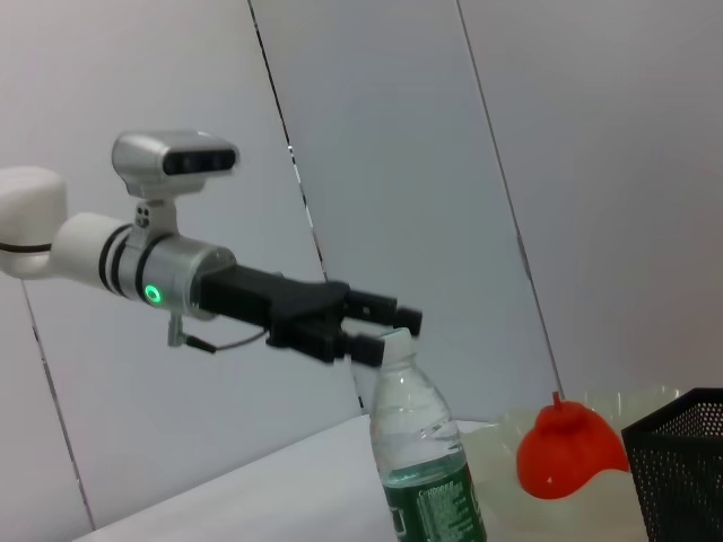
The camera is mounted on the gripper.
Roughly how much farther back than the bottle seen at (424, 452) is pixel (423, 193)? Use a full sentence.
Pixel (423, 193) is more remote from the camera than the bottle seen at (424, 452) by 0.378 m.

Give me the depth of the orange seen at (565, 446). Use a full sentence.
The orange seen at (565, 446) lies at roughly 0.547 m from the camera.

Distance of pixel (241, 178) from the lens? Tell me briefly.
The camera's distance to pixel (241, 178) comes out to 0.996 m.

